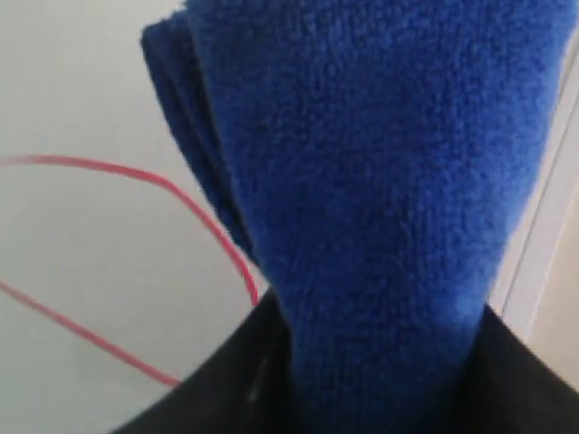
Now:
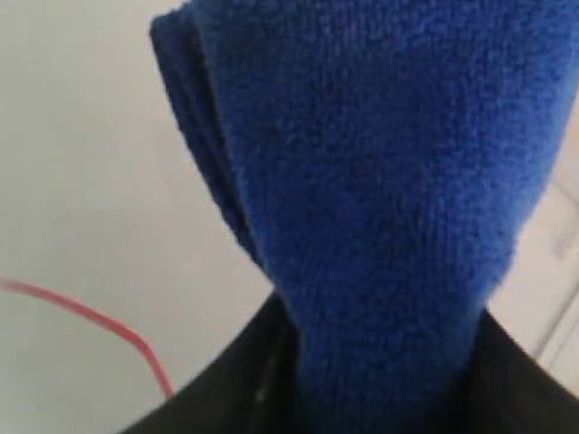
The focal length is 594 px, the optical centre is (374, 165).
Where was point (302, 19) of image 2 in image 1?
moved
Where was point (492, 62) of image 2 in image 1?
moved
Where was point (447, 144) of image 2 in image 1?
moved
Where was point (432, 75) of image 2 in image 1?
moved
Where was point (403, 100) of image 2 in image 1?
moved
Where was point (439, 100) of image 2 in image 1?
moved
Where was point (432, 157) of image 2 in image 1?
moved
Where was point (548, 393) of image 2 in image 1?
on the gripper
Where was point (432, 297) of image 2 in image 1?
moved
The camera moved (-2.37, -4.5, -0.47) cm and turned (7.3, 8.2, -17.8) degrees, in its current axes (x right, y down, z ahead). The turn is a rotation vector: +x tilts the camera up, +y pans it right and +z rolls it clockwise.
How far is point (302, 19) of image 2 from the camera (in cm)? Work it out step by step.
Match in image 1: it moved, so can't triangulate
Depth ≈ 7.3 cm
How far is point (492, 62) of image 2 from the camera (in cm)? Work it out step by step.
Match in image 1: it moved, so can't triangulate
Depth ≈ 7.6 cm
